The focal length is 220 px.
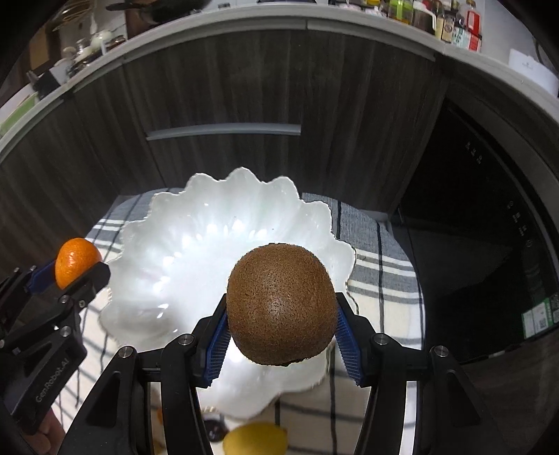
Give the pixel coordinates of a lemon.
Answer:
[254,443]

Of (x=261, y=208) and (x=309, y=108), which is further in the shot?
(x=309, y=108)

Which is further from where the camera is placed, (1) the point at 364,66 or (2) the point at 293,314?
(1) the point at 364,66

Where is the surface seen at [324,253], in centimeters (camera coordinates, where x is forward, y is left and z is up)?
(23.3, -4.5, -1.4)

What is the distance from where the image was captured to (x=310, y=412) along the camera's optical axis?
0.174 meters

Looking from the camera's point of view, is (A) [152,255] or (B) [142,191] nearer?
(A) [152,255]

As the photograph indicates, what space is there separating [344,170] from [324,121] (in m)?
0.202

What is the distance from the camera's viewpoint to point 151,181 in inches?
33.19

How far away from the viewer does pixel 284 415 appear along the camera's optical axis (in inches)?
6.83

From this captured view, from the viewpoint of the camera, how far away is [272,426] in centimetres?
16.2

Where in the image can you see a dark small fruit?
(215, 425)

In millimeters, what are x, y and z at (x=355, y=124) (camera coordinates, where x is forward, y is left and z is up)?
(556, -220, 350)

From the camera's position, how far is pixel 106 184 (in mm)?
821

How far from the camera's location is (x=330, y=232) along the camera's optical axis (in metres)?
0.230

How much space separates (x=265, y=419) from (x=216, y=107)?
29.32 inches

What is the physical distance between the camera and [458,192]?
0.401m

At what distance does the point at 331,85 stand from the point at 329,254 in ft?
1.671

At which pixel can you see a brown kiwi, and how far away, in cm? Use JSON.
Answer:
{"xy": [281, 302], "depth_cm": 8.7}

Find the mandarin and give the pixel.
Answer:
(75, 261)

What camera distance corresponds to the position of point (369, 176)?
0.708 meters

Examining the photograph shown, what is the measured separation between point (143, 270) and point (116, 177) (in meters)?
0.955
